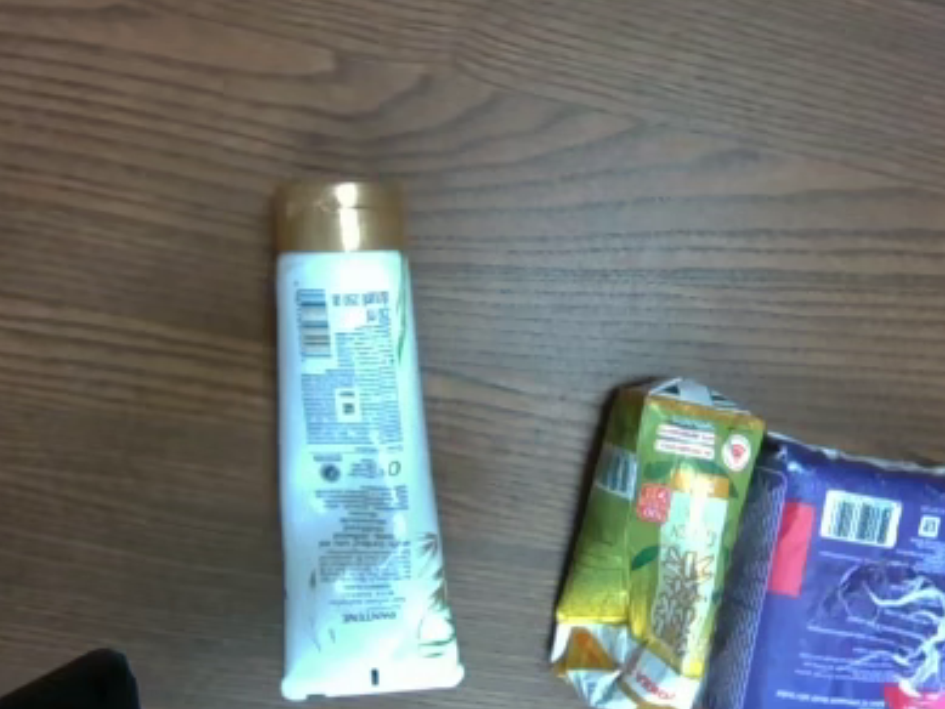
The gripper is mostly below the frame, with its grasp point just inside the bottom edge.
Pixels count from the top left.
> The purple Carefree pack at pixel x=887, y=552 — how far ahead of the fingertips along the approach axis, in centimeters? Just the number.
19.0
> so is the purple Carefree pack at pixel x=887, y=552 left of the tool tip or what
no
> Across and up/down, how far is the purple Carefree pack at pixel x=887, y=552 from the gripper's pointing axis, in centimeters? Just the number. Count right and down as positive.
[14.2, 11.5]
